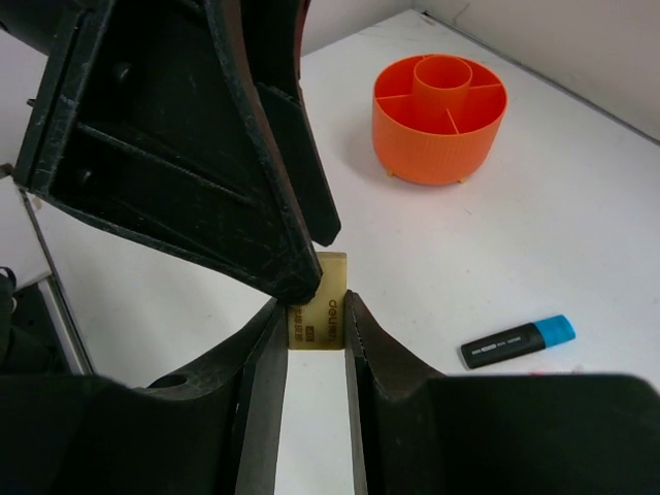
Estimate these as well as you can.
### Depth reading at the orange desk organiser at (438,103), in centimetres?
Approximately 42.7 cm.

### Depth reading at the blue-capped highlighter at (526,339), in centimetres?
Approximately 37.4 cm.

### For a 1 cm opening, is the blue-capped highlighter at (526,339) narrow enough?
no

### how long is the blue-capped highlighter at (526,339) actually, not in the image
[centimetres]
Best guess, 10.7 cm.

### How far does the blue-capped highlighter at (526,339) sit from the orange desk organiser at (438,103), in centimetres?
I'd say 25.2 cm.

